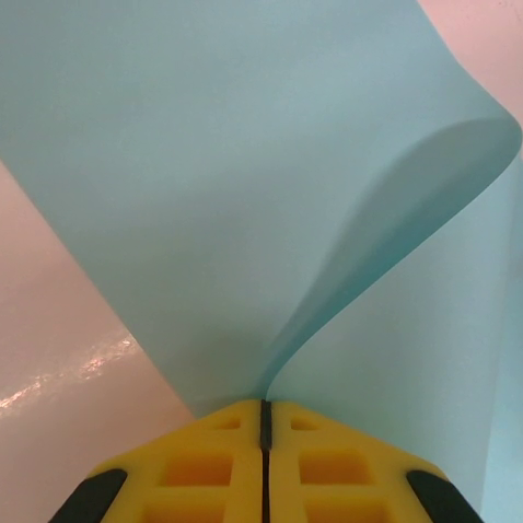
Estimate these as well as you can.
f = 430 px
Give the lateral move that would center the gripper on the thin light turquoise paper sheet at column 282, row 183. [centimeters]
0.3 cm right.
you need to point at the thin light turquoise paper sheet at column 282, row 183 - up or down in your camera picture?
Up.
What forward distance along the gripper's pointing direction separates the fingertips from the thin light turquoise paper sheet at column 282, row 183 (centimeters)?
2.5 cm.
